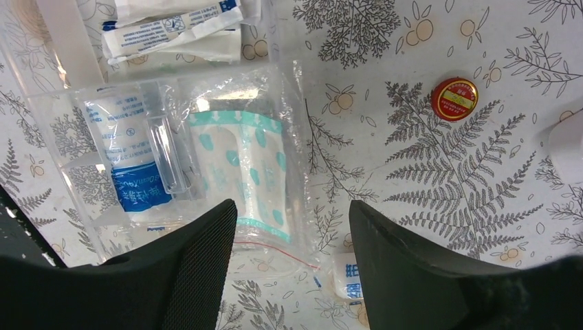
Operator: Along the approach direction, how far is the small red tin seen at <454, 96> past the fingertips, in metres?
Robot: 0.065
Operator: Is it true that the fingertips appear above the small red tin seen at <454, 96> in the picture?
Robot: no
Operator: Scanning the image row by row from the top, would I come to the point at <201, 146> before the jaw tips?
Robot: yes
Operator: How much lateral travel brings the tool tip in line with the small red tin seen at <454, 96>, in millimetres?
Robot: right: 97
